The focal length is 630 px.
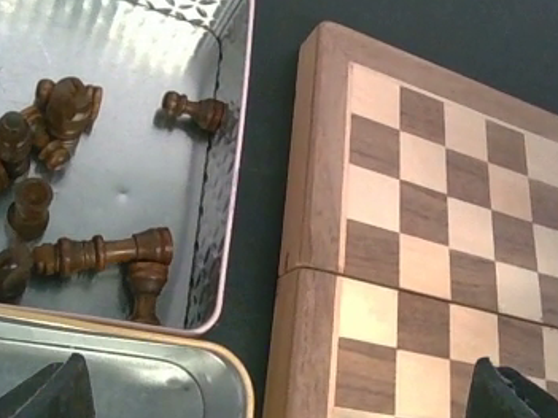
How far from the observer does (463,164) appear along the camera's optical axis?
34.7 cm

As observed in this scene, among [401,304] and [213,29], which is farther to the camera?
[213,29]

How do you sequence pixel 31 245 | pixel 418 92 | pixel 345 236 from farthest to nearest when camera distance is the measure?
pixel 418 92, pixel 345 236, pixel 31 245

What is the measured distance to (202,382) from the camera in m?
0.259

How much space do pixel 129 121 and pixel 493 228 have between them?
20.0cm

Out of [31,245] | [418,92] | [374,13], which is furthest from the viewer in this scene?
[374,13]

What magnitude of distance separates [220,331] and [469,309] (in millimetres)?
126

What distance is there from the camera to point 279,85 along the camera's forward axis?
1.120 feet

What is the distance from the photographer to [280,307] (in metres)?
0.287

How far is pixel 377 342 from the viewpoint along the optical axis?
28.4 cm

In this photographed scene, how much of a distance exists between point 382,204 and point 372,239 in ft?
0.068

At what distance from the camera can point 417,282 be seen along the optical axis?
305 mm

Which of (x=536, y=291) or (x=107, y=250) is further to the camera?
(x=536, y=291)

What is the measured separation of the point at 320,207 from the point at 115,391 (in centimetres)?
12.0

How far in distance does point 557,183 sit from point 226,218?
230mm

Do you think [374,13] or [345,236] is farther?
[374,13]

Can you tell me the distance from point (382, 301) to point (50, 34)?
20.0cm

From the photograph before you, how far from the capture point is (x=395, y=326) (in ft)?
0.954

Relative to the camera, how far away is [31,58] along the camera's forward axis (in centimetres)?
28.2

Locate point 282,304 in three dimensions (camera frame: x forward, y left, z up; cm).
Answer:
(28.6, -0.1, -4.3)

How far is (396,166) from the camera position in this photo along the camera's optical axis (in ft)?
1.066

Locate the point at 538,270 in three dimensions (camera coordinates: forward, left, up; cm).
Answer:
(34.4, -14.3, -3.4)

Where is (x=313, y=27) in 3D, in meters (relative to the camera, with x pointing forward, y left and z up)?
(0.367, -0.021, 0.108)
